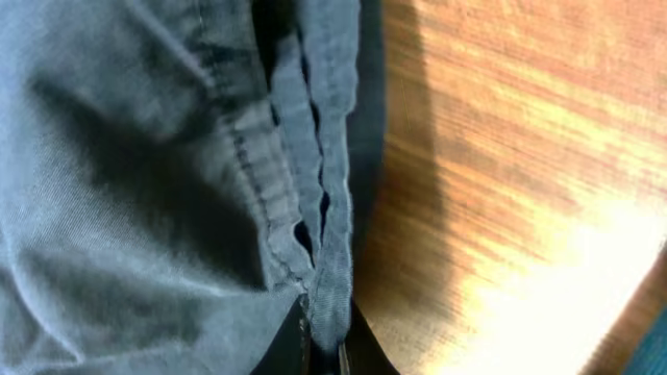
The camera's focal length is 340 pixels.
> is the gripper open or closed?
closed on a fold of fabric
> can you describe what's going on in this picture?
a rumpled piece of grey-blue fabric with stitched seams lies on a wooden surface, and the dark tips of a gripper are at the bottom with a fold of the cloth between them. bright light is glaring off the wood on the right, and there's a bit of something dark teal in the bottom right corner.
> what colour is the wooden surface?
it's an orangey brown.
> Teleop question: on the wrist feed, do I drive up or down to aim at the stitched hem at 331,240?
up
